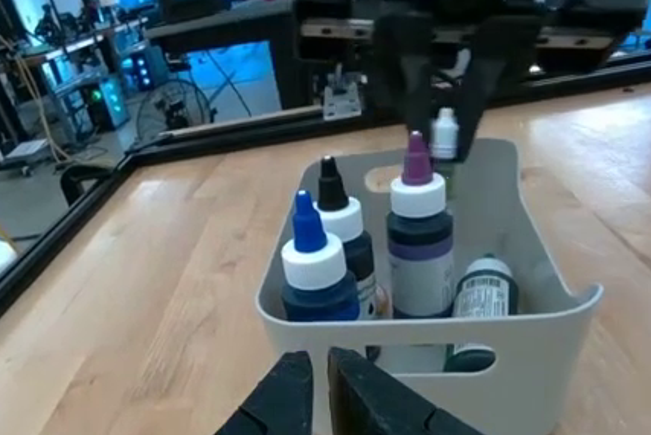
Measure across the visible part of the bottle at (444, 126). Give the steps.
Actual span ~ 2.7 cm
Opposite edges: (443, 159), (446, 108)
Span in the image = sqrt((446 - 443)**2 + (159 - 108)**2) = 51 px
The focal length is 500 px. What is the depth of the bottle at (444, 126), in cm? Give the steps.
Distance = focal length * actual span / span in the image = 500 * 2.7 / 51 = 26.5 cm
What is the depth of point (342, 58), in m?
0.32
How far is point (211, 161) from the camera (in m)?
0.68
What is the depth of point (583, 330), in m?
0.19
